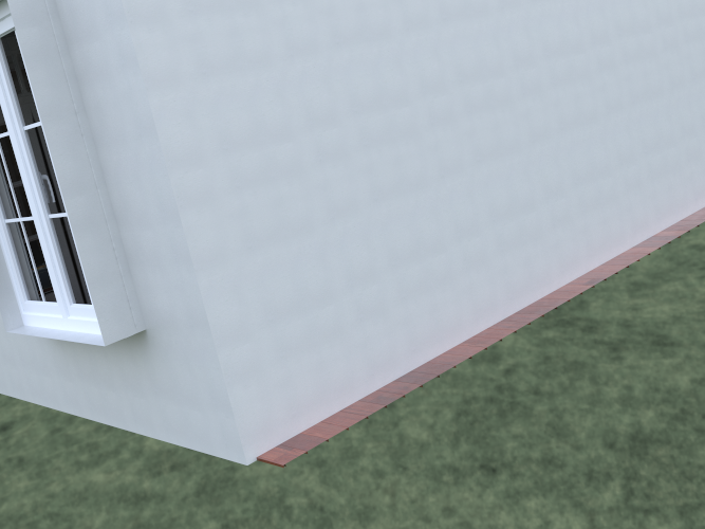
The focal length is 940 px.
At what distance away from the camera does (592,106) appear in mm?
6877

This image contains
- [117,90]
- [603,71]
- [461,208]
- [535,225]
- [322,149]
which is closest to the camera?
[117,90]

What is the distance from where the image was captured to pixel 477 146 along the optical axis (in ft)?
19.9

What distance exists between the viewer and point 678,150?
761 cm

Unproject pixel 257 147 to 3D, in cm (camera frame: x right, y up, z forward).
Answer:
(-51, 62, 494)

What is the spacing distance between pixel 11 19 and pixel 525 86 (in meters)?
3.37

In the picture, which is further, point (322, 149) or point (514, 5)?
point (514, 5)

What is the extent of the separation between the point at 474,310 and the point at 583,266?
1.19m

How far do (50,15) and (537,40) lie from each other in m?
3.33

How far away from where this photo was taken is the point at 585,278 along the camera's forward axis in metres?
6.66

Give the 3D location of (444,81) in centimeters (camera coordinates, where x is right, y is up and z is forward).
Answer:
(58, 115, 587)

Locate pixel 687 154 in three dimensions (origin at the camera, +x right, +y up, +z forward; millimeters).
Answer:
(2741, 897, 7705)

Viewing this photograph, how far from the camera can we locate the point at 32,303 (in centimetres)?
617

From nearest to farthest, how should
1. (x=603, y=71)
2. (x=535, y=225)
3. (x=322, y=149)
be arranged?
1. (x=322, y=149)
2. (x=535, y=225)
3. (x=603, y=71)

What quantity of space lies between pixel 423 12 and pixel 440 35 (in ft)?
0.64

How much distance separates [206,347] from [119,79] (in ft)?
4.72

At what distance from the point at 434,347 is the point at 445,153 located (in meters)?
1.20

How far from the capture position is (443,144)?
5858 mm

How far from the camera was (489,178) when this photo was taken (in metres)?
6.14

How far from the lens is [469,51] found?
6.03 m

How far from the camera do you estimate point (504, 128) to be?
20.5ft

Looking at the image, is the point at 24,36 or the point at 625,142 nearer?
the point at 24,36

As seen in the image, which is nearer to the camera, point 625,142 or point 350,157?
point 350,157
